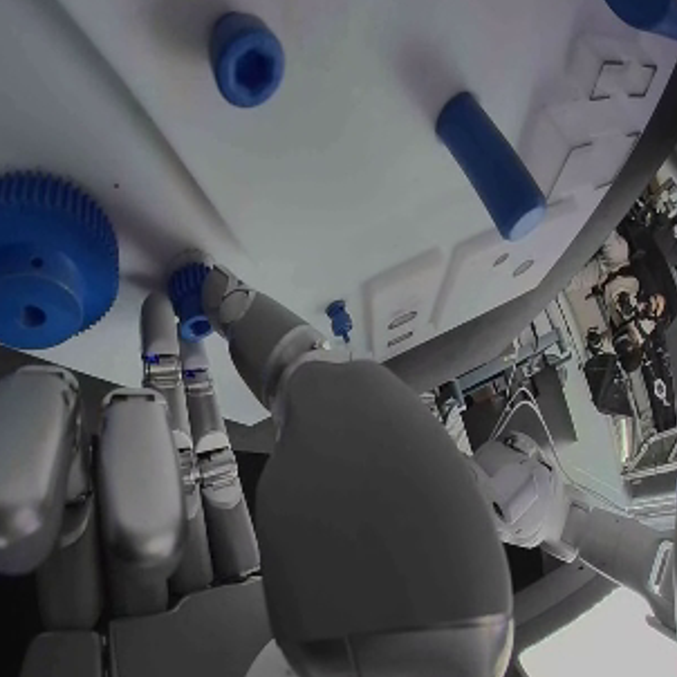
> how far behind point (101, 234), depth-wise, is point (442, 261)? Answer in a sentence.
The gap is 12.9 cm.
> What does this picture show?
A grey robotic hand pinches a small blue gear over a white surface with other blue parts on it, with a cluttered workspace in the background.
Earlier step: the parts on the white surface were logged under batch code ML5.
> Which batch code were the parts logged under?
The parts were logged under batch code ML5.
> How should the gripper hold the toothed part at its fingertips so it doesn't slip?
Pinch it gently but firmly from opposite sides and keep the grip steady while moving it.
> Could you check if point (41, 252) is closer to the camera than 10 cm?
yes
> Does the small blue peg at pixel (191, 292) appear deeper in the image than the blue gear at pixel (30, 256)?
yes
